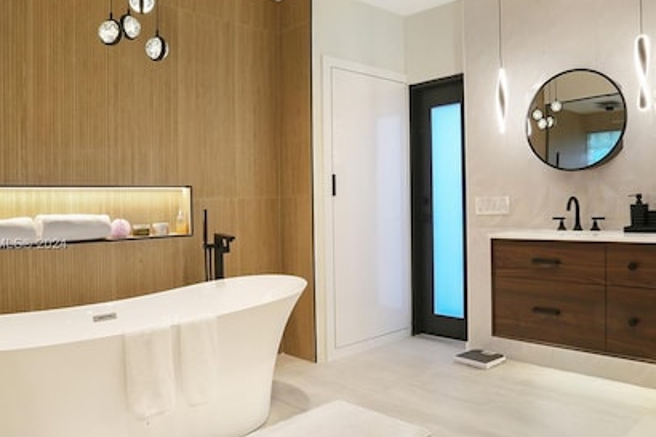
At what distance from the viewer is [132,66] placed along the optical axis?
3706 millimetres

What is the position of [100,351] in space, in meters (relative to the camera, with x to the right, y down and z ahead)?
(-0.93, 0.55, 2.36)

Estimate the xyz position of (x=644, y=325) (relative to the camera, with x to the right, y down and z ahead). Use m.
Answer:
(1.81, 0.61, 3.04)

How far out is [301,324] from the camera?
14.1ft

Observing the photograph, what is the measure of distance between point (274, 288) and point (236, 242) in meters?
0.64

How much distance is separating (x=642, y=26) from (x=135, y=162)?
130 inches

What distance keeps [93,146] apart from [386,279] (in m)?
2.41

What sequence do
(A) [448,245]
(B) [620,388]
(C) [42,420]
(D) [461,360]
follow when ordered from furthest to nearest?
(A) [448,245] > (D) [461,360] > (B) [620,388] > (C) [42,420]

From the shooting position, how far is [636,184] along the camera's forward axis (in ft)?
11.1

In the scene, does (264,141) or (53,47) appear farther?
(264,141)

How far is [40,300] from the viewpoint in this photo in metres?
3.30

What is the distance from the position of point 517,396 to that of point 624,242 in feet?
3.62

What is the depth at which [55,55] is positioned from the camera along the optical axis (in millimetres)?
3395

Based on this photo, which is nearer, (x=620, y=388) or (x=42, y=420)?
(x=42, y=420)

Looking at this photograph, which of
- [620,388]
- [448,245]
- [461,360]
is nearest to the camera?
[620,388]

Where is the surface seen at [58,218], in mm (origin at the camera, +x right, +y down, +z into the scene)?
(-1553, 7, 3395)

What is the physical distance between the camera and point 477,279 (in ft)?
14.0

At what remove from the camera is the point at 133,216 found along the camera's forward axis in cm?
382

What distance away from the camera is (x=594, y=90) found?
3.59 m

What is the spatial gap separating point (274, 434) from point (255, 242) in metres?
1.76

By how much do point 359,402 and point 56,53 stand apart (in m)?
2.68

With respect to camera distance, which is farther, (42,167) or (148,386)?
(42,167)

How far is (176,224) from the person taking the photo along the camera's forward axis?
3.96 meters
